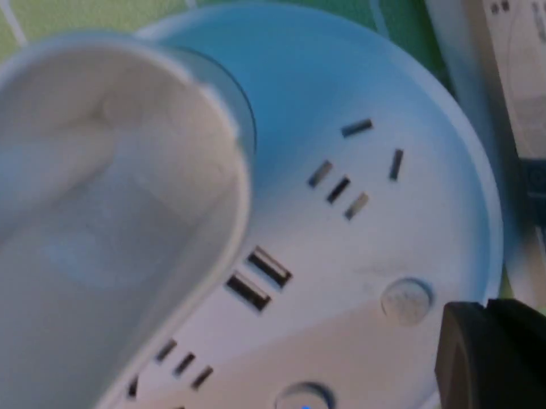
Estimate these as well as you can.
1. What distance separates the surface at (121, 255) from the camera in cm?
Looks like 13.0 cm.
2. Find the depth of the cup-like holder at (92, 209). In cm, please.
About 12.8 cm from the camera.
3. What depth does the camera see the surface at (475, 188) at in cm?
13.0 cm or so.
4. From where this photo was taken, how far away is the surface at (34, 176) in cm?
Depth: 8.1 cm.
